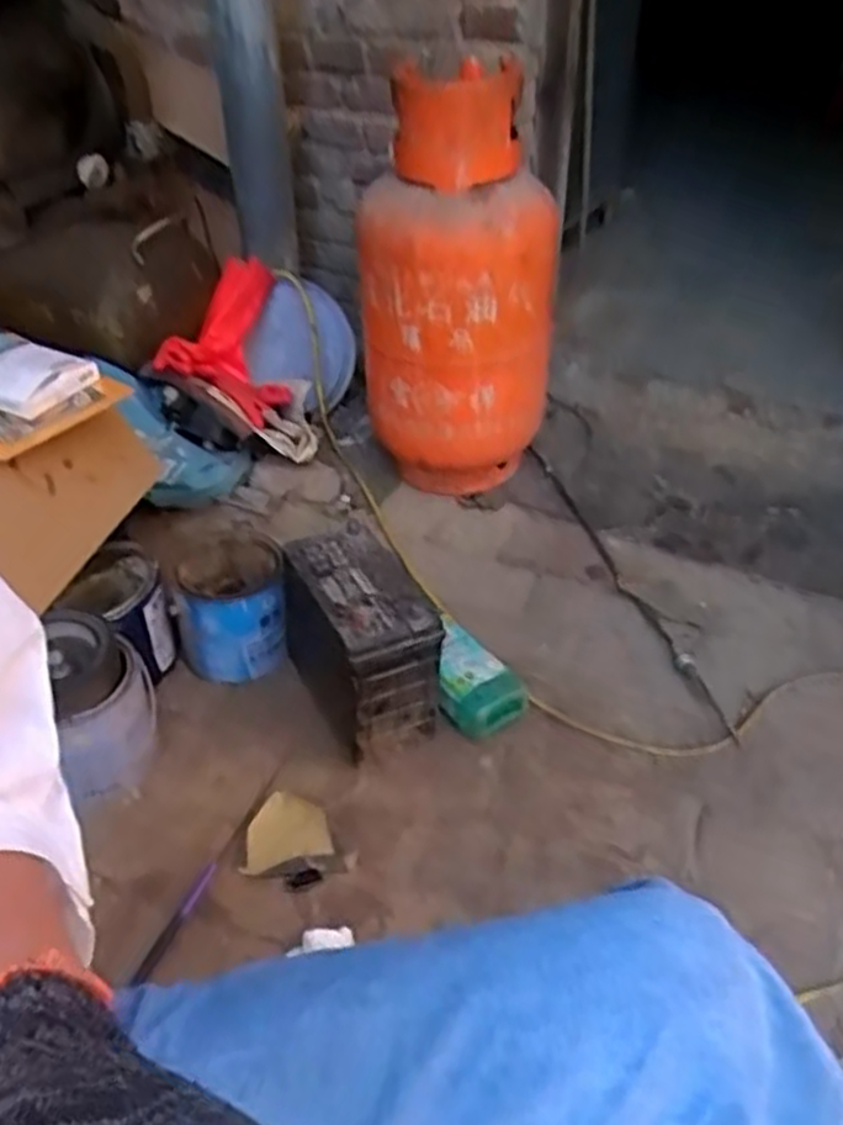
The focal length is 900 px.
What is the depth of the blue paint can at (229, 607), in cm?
127.5
